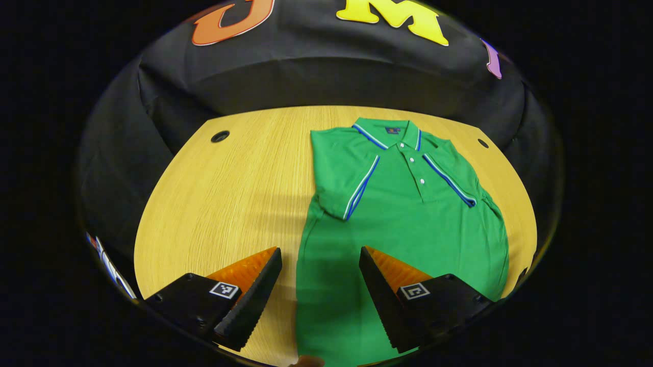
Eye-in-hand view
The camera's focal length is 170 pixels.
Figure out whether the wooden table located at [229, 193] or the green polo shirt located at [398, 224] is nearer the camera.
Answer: the green polo shirt
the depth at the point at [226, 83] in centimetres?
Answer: ~30.5 centimetres
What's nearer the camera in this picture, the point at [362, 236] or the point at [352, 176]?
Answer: the point at [362, 236]
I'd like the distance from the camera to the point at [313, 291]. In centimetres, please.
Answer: ~13.9 centimetres
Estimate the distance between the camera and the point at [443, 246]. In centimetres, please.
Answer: ~16.3 centimetres
